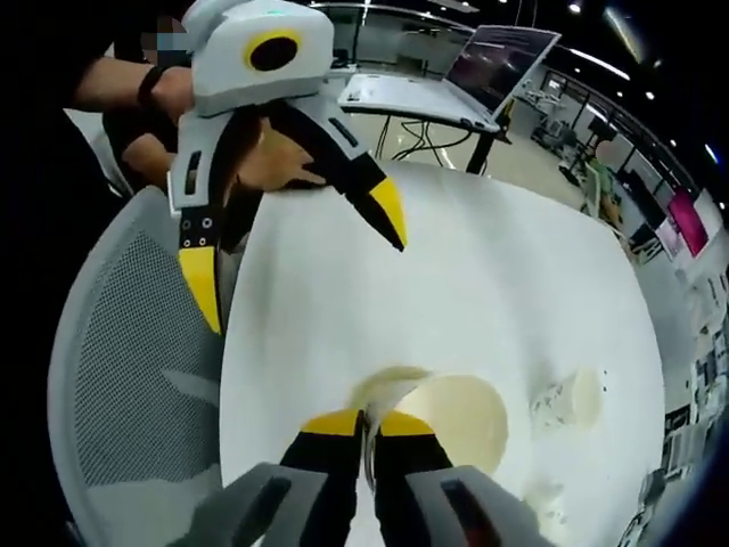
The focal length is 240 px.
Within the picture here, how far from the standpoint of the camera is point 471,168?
1.685 feet

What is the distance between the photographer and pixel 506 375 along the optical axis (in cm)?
25.4

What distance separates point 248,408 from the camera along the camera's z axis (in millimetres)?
207

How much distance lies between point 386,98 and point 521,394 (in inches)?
19.18

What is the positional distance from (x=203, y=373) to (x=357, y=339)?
7.59 inches

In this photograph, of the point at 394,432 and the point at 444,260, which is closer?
the point at 394,432

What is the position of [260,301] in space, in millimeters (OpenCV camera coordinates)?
(-126, 11, 267)

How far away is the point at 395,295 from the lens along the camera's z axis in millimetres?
291

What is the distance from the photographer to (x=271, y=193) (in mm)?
362

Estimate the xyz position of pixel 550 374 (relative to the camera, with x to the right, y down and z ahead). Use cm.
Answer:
(27.0, 12.0, 25.8)

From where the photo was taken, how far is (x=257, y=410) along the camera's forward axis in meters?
0.207

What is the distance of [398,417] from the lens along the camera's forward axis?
98mm

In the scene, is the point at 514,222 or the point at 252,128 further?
the point at 514,222

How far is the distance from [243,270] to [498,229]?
1.395 ft

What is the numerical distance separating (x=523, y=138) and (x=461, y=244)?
181.60 inches

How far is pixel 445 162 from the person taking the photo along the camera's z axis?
5.935 ft

